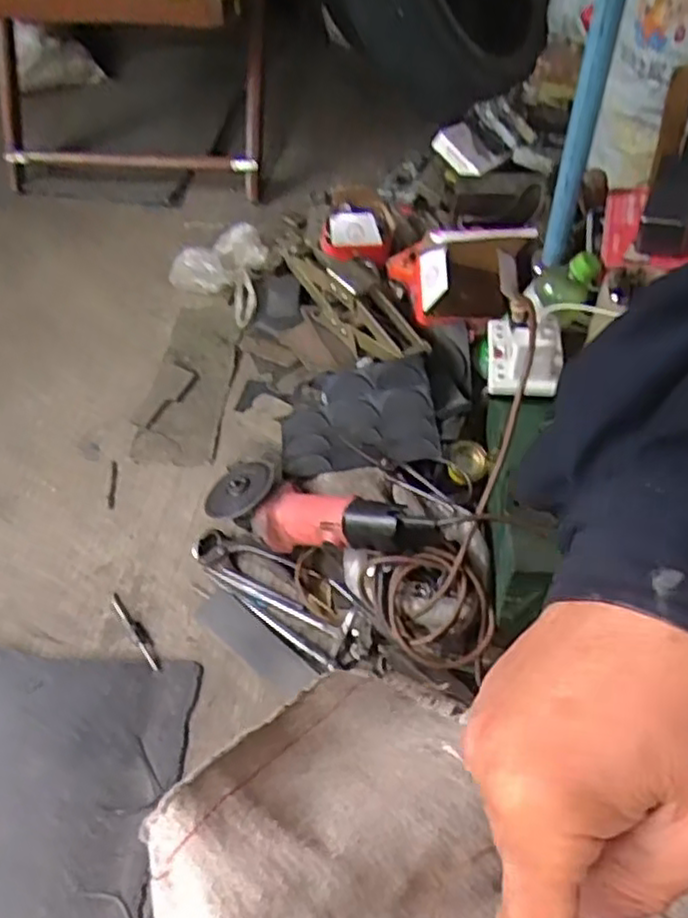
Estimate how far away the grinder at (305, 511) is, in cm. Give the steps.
Endpoints: (214, 484), (413, 552)
Physical size ~ 24.4 cm
Apparent size = sqrt((413 - 214)**2 + (552 - 484)**2) = 210 px
Focal length ~ 710 px
Distance = focal length * physical size / apparent size = 710 * 24.4 / 210 = 82.5 cm
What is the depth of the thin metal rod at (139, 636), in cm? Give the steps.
Endpoints: (112, 594), (161, 668)
Physical size ~ 10.2 cm
Apparent size = sqrt((161 - 112)**2 + (668 - 594)**2) = 89 px
Distance = focal length * physical size / apparent size = 710 * 10.2 / 89 = 81.4 cm
